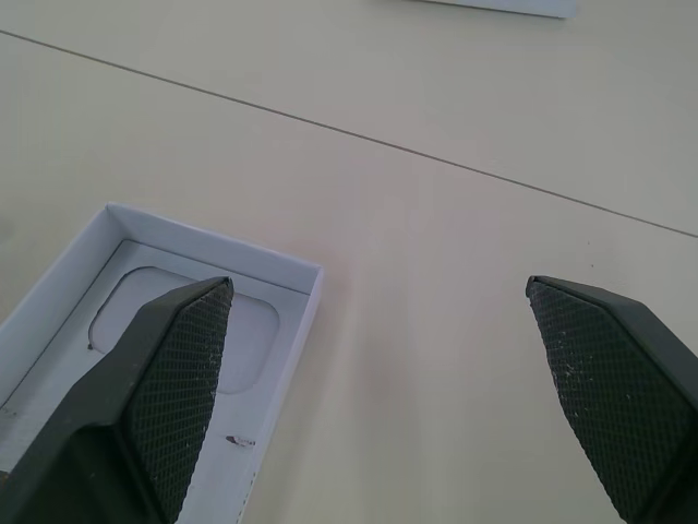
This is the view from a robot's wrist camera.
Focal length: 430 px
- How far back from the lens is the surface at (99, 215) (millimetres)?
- 182mm
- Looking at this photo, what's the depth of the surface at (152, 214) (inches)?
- 7.2in
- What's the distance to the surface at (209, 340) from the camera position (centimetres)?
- 8.6cm
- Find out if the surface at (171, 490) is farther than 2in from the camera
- Yes
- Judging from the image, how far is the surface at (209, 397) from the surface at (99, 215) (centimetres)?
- 13.3cm
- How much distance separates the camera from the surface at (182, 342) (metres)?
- 0.073m
